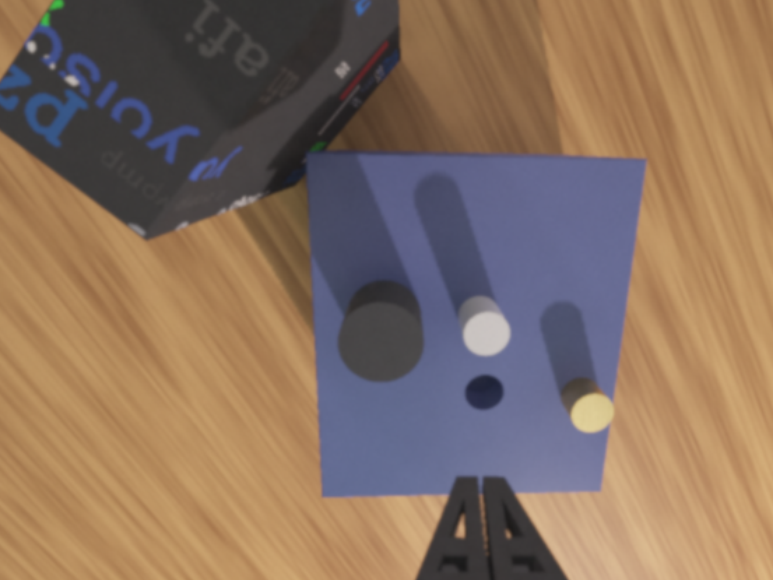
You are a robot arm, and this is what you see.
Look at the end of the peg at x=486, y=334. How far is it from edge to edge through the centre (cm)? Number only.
1.3
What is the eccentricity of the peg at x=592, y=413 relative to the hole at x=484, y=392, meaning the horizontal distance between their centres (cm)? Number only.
3.3
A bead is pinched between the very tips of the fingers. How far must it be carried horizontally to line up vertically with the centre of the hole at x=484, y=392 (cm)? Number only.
1.7
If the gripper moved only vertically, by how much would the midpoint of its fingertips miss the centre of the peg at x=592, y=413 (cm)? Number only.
4.6
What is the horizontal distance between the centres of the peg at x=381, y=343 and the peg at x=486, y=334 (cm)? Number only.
3.0
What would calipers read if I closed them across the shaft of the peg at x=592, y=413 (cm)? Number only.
1.3
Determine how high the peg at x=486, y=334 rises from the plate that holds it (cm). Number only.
1.5
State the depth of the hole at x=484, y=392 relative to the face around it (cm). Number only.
1.2
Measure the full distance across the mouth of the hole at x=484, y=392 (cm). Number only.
1.3
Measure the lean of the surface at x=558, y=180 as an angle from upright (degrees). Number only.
90
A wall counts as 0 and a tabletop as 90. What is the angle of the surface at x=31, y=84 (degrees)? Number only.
90
